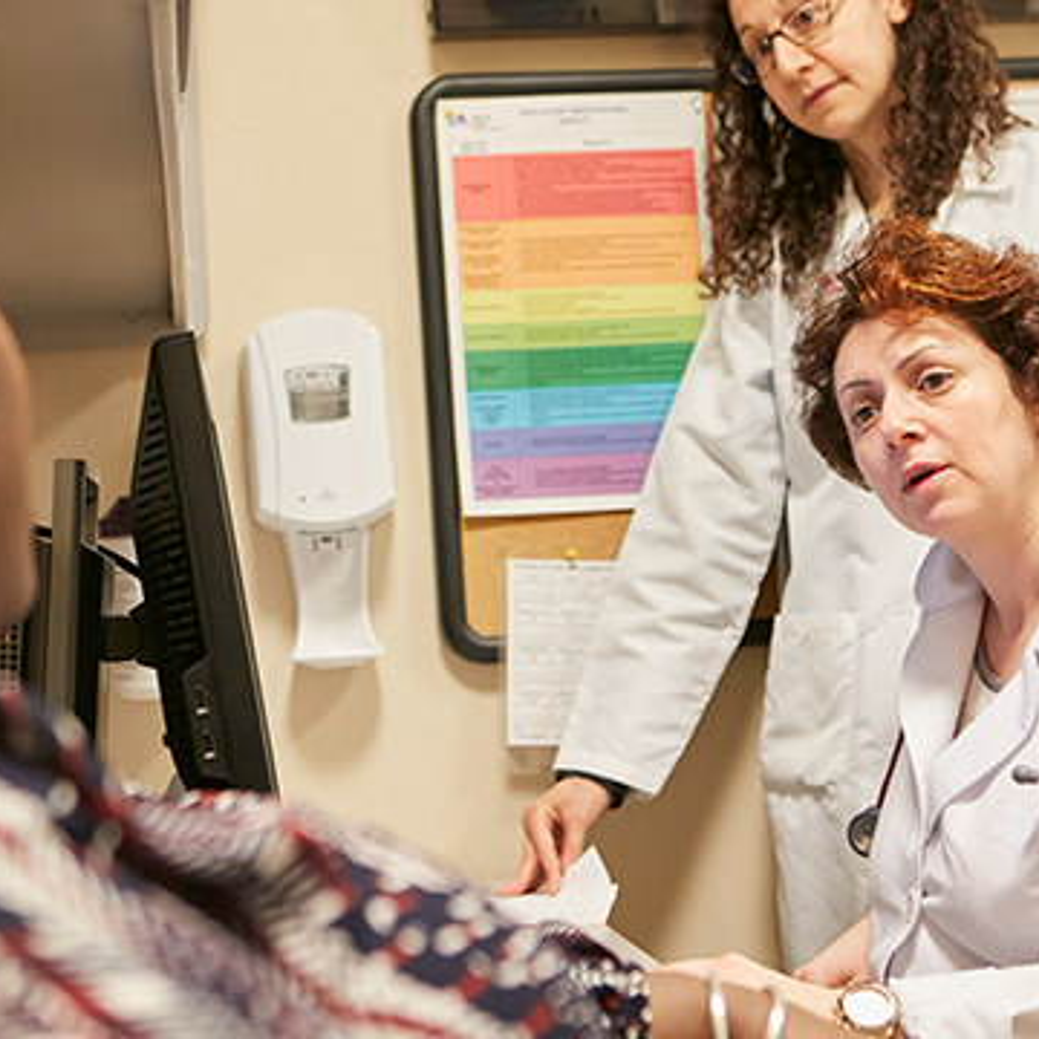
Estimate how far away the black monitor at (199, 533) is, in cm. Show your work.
Opposite edges: (153, 342), (228, 790)
True span ≈ 28.2 cm
Apparent span = √((228 - 153)² + (790 - 342)²) = 454 px
Focal length ≈ 1550 px
Depth = focal length · true span / apparent span = 1550 · 28.2 / 454 = 96.3 cm
